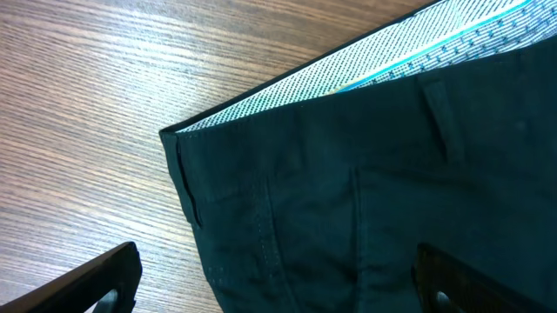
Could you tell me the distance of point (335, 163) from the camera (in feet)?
0.53

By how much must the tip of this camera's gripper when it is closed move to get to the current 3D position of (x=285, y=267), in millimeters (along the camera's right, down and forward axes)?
(5, 32, 74)

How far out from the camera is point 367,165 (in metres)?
0.16

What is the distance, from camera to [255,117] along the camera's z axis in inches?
6.21

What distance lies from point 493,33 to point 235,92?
144mm

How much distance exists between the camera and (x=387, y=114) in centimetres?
16.0

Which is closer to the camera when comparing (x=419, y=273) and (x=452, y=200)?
(x=419, y=273)

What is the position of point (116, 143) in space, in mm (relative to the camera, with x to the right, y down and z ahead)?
(-92, -8, 160)

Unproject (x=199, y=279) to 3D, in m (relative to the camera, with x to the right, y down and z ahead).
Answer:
(-0.049, 0.075, 0.173)

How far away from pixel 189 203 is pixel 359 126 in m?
0.11

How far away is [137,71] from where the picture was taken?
0.15 metres

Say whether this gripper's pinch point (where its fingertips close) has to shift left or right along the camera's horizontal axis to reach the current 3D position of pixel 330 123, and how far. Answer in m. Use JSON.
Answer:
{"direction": "right", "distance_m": 0.030}

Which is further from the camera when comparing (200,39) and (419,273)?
(200,39)

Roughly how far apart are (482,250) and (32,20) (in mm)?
288

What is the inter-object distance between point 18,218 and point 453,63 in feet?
0.88

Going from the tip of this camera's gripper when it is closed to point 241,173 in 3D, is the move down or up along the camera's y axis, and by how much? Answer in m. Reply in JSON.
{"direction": "up", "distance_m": 0.024}

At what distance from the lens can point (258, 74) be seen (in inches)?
6.09

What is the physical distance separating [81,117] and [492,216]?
0.25 m

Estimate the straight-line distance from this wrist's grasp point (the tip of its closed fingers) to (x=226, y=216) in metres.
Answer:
0.08

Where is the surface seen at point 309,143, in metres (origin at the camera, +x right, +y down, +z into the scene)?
(0.017, -0.008, 0.160)

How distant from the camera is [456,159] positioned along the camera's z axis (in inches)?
6.43

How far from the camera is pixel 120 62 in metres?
0.15

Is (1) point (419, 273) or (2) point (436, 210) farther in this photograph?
(2) point (436, 210)

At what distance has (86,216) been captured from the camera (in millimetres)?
166

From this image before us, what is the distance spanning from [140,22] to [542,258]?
0.27 metres
